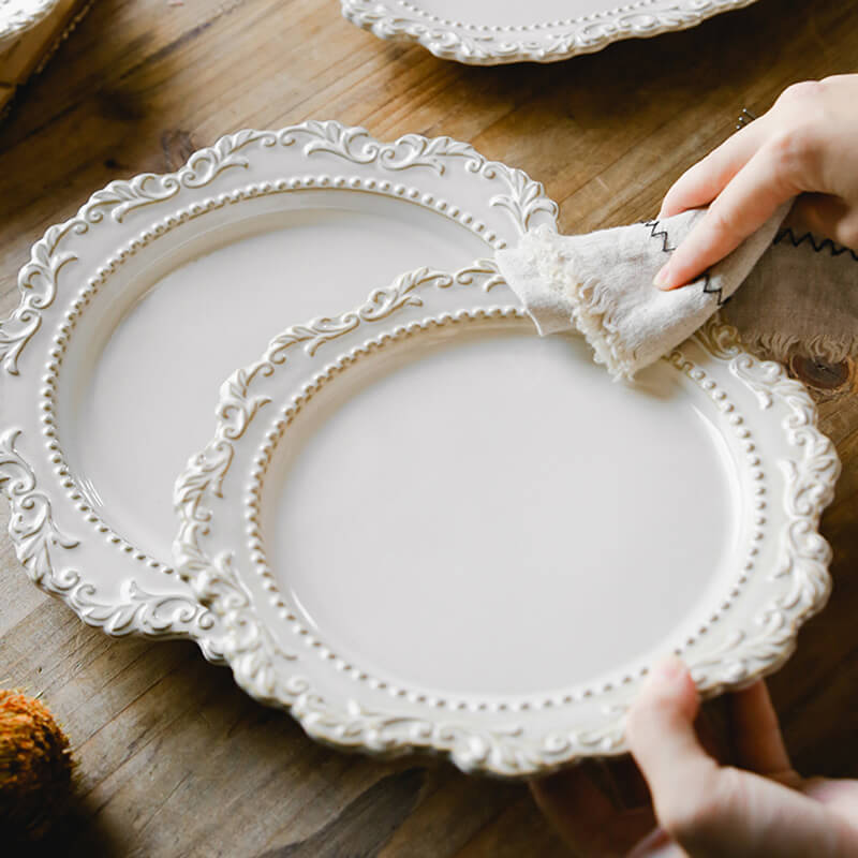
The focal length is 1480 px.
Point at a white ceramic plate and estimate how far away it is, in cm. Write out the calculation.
Pixel: (497, 524)
Endpoints: (180, 530), (818, 514)
Size in pixels = √((818 - 180)² + (530 - 514)²) = 638 px
Actual size ≈ 21.0 cm
Depth = focal length · actual size / size in pixels = 1480 · 21.0 / 638 = 48.7 cm
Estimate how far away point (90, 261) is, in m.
0.599
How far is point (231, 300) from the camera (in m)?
0.598
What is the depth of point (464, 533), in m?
0.488
